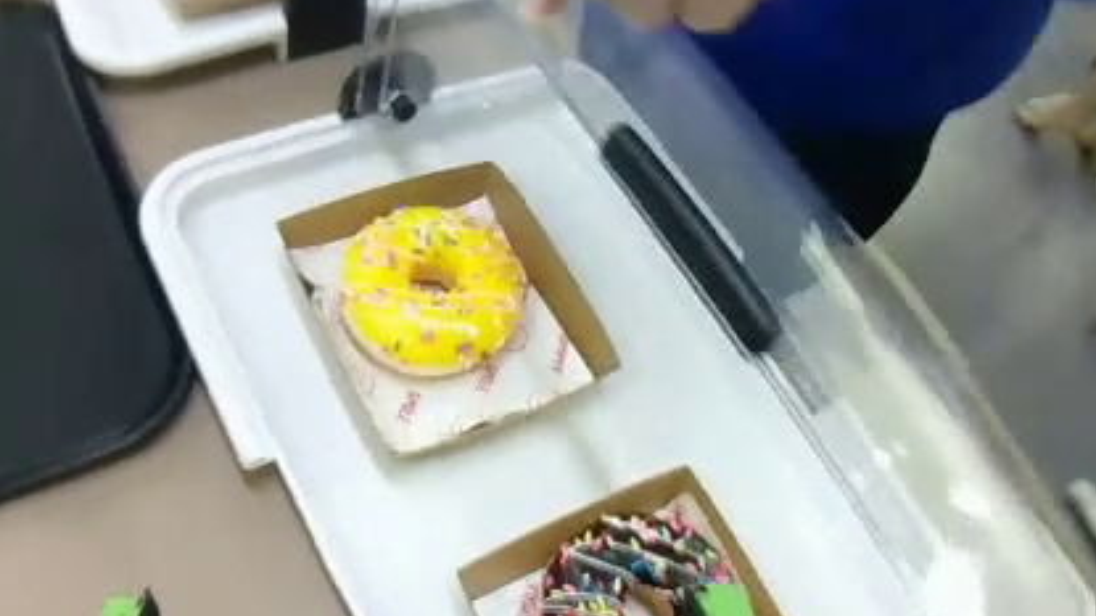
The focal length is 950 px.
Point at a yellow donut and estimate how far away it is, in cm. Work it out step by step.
Position in the image: (434, 276)
Edge pixels: (342, 290), (524, 290)
Size in the image = 524 − 342 = 182 px
Physical size ≈ 9.0 cm
Depth = focal length × physical size / size in the image = 950 × 9.0 / 182 = 47.0 cm
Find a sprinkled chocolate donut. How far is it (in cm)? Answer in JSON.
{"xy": [627, 559], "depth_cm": 40.8}
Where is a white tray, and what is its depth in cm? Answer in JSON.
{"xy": [397, 524], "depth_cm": 43.5}
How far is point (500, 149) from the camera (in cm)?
57.2
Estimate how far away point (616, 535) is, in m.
0.414
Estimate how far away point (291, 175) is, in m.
0.521
